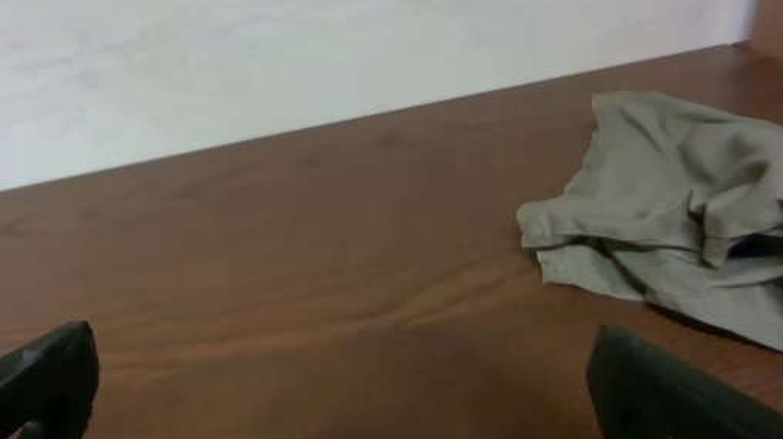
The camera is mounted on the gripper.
Query: Ignoring left-right and up-down, how far ahead of the fingers along the gripper's axis is the pale cloth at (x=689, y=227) in cm? Format: JSON
Result: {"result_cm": 16.5}
Query: In which lateral direction, left or right, does the pale cloth sit relative to the gripper? Format: JSON
Result: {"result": "right"}
